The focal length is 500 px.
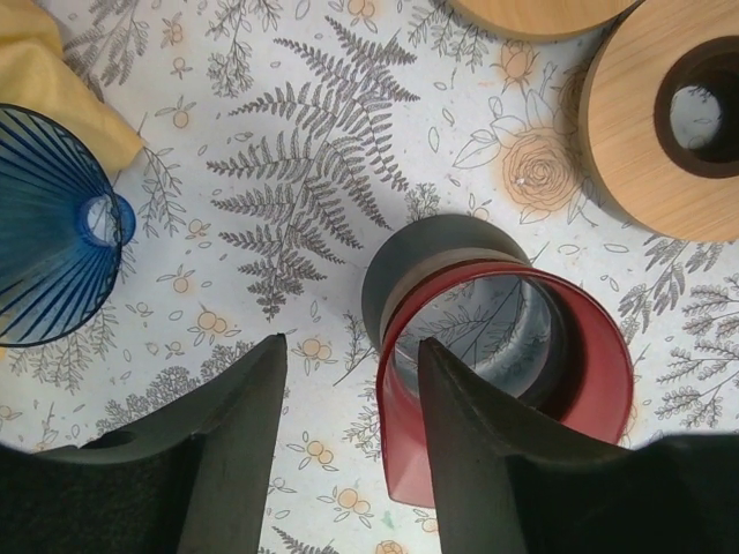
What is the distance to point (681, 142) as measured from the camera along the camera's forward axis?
0.251 m

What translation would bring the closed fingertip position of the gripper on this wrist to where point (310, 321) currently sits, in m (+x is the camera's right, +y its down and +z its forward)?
(-0.028, 0.004, 0.124)

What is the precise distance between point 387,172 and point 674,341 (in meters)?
0.179

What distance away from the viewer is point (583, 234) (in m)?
0.260

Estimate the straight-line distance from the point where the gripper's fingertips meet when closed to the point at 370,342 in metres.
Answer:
0.125

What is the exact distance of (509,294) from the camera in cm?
26.7

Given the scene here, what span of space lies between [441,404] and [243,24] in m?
0.223

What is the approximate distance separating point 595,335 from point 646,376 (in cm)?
15.6

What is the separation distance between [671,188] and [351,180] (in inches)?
5.97

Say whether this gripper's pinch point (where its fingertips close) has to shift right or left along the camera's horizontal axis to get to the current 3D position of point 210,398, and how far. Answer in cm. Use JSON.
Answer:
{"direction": "left", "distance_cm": 2.5}

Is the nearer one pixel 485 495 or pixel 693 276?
pixel 485 495

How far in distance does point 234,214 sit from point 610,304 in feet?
0.676

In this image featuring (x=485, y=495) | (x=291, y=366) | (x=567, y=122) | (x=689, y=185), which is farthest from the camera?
(x=291, y=366)

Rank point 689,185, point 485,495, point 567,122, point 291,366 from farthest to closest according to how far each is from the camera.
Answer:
point 291,366, point 567,122, point 689,185, point 485,495

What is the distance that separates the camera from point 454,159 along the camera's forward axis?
256 millimetres

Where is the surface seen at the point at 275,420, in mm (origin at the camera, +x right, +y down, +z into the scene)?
(-25, 38, 132)

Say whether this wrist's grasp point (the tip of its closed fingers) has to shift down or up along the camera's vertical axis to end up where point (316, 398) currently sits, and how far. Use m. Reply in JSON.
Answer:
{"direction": "down", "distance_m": 0.049}

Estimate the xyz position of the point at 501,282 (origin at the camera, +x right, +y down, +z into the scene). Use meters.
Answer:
(0.070, 0.003, 0.266)

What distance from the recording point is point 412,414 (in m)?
0.161

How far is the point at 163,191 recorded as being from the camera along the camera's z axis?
26.4 centimetres

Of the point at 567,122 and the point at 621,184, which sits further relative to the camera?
the point at 567,122

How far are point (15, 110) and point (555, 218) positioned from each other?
0.802 ft

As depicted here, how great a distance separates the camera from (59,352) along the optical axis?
28.1 centimetres

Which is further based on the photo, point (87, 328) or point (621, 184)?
point (87, 328)

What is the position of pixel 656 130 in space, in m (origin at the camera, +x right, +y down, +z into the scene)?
(0.130, -0.066, 0.225)

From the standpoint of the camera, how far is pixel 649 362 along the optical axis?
0.888ft

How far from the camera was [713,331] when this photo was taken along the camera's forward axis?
10.51 inches
